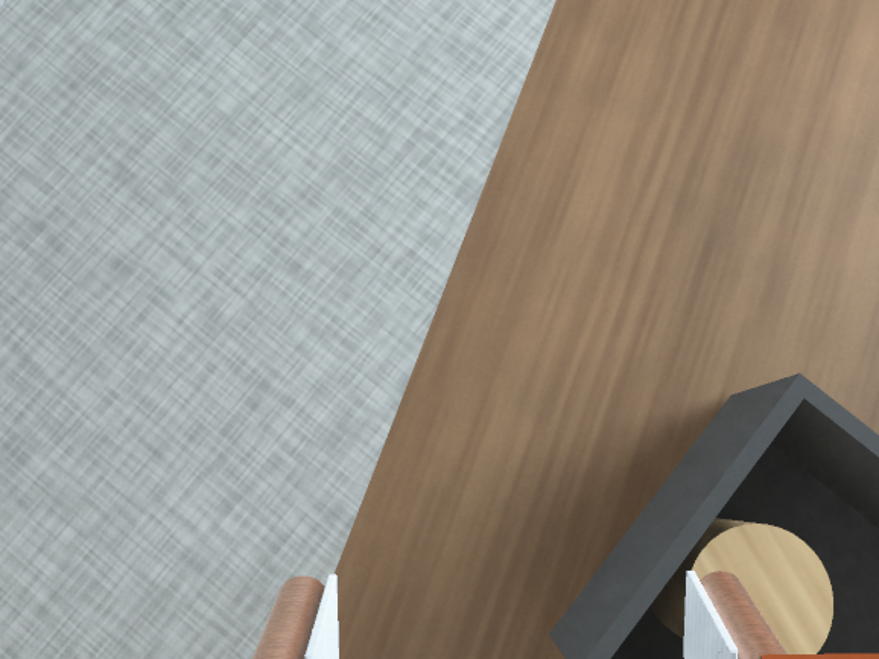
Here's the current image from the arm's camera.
In this image, how far are the gripper's fingertips from the cylinder?
10.8 cm
Compute the lateral displacement of the spot at pixel (479,148) from the center of the fingertips.
0.2 cm to the left
how far do the fingers have to go forward to get to the spot at pixel (479,148)
18.3 cm
Which direction, up or down in its own view, must the hand go to point right at the spot at pixel (479,148)?
up
